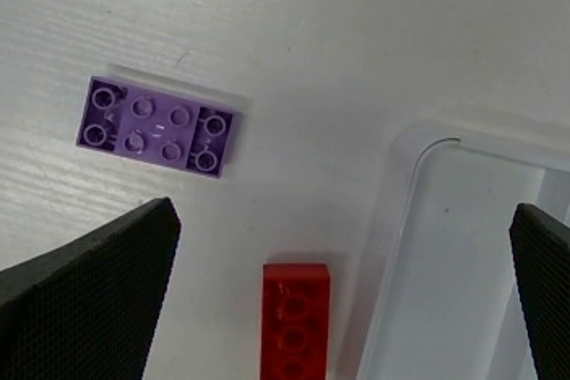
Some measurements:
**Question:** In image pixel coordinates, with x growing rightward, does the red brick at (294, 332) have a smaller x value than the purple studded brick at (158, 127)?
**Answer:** no

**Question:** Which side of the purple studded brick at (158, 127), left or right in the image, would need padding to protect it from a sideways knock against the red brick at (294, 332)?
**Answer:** right

